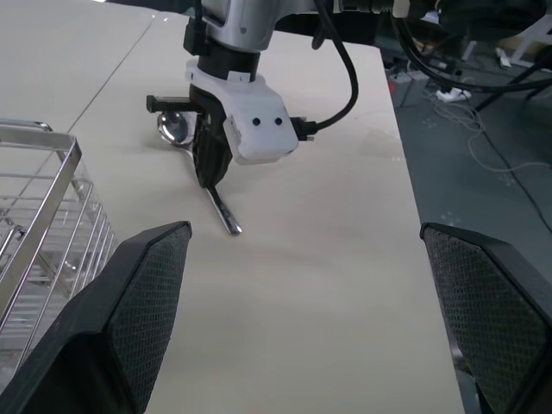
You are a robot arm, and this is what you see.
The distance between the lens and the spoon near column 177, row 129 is 35.8 cm.
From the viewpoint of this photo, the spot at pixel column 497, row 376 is 6.8 cm away.
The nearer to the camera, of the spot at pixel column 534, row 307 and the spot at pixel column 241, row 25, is the spot at pixel column 534, row 307.
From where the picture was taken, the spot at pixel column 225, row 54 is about 25.4 cm away.
